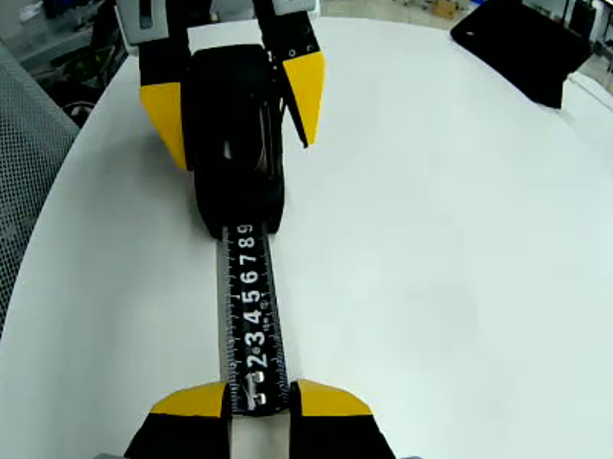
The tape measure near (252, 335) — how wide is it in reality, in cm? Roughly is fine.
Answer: 2
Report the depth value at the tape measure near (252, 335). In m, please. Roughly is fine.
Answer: 0.13
